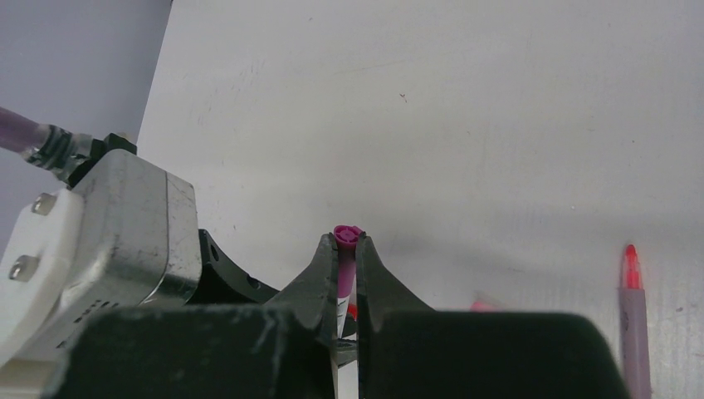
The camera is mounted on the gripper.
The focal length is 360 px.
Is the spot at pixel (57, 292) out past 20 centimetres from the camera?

No

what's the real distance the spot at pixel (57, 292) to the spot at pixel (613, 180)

27.3 centimetres

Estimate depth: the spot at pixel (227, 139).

44.9 centimetres

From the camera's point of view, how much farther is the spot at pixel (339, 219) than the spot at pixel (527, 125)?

7.1 centimetres

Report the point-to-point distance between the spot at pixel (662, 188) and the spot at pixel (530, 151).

7.7 centimetres

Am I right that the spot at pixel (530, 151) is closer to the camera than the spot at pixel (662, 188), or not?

No

